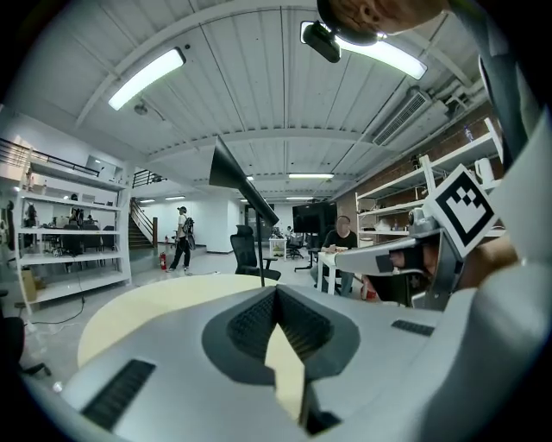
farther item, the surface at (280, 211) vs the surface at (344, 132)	surface at (280, 211)
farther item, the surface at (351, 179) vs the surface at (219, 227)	surface at (219, 227)
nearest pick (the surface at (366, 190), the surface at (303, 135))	surface at (303, 135)
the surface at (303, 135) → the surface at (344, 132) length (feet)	2.8
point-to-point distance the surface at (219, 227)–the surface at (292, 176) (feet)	12.3
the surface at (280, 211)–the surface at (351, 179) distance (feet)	9.8
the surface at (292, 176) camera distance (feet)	11.7
